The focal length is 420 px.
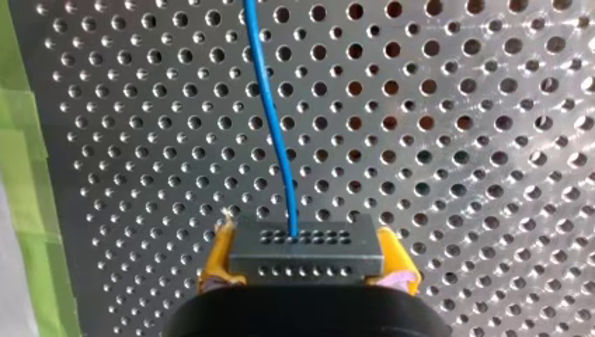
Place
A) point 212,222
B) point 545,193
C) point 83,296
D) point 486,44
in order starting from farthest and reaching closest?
point 83,296 > point 212,222 > point 545,193 > point 486,44

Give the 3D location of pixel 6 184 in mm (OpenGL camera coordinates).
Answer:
(-217, -3, -314)

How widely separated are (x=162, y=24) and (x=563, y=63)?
22.0 centimetres

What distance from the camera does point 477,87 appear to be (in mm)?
228

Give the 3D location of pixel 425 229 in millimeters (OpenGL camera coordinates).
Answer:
(79, -30, -262)

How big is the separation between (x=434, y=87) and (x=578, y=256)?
133mm

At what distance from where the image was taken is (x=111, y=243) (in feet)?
1.03

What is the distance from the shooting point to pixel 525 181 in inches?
9.47

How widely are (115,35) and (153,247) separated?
14.6 cm

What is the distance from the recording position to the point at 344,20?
0.750 feet

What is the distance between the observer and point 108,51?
261 mm

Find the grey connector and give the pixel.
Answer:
[306, 243]

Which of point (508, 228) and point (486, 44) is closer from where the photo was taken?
point (486, 44)

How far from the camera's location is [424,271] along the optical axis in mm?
273

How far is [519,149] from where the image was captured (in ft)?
0.77

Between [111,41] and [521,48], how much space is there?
23.4 centimetres

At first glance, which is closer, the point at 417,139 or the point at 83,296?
the point at 417,139

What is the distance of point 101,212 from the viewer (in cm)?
30.5
